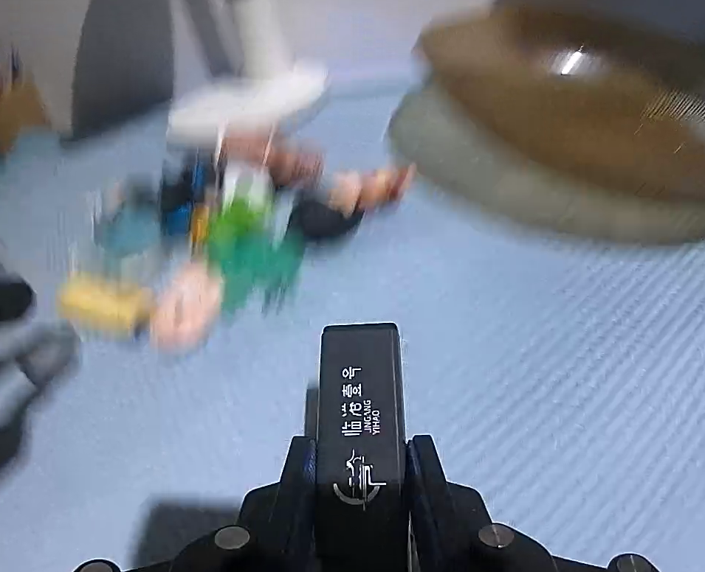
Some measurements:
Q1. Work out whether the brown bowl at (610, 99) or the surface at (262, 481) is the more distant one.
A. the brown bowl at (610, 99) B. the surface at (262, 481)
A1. A

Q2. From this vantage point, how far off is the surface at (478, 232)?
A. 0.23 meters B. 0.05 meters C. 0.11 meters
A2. A

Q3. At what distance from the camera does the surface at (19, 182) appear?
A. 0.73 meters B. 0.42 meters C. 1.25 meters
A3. B

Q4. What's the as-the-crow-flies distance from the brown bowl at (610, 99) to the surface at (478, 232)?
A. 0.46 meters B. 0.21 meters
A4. B

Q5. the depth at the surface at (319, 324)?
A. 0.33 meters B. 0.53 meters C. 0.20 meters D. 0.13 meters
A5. C

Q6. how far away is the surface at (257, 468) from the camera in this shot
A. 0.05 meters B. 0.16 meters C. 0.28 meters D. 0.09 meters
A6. B

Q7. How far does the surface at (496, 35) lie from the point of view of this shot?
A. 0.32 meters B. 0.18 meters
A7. A

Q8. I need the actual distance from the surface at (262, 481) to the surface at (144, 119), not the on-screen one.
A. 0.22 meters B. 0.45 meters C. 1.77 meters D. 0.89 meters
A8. B

